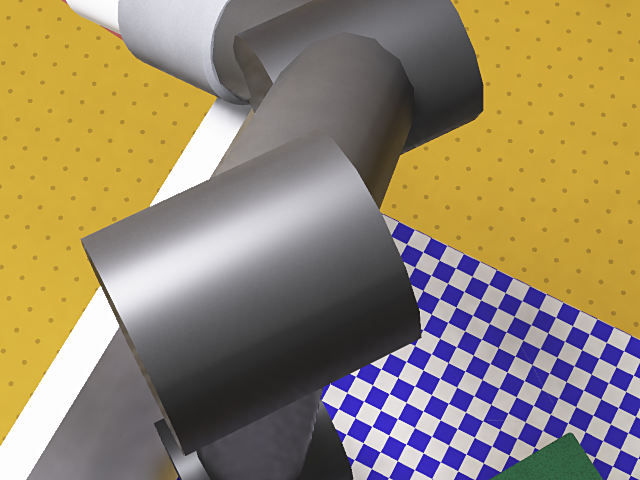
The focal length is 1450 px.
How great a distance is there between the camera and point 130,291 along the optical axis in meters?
0.467

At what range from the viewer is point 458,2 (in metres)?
1.960

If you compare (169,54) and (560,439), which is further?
(560,439)

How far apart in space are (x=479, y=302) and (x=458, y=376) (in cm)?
6.0

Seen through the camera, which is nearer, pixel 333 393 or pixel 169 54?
pixel 169 54

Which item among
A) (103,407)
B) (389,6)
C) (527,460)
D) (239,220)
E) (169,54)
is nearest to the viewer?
(239,220)

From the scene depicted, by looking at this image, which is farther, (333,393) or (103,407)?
(333,393)

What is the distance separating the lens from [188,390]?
46.8 centimetres

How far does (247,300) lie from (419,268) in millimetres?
623

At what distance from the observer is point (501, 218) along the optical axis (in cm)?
184.7

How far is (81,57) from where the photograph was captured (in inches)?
75.86

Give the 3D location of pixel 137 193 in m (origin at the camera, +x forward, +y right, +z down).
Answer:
(1.857, -0.234, -0.060)

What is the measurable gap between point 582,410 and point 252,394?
0.610 metres

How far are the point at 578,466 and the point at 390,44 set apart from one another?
0.445 meters

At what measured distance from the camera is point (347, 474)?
33.47 inches

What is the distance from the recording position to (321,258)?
0.473m

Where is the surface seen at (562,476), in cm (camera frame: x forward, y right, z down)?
(99.4, 16.7, 16.3)

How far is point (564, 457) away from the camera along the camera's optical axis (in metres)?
0.999

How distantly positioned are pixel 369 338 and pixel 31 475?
29.9cm

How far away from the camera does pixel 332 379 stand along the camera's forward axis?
497 millimetres

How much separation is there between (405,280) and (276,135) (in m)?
0.101

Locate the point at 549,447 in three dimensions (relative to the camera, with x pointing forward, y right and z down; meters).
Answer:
(1.001, 0.159, 0.144)

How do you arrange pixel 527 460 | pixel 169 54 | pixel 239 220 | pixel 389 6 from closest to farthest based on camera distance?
1. pixel 239 220
2. pixel 389 6
3. pixel 169 54
4. pixel 527 460
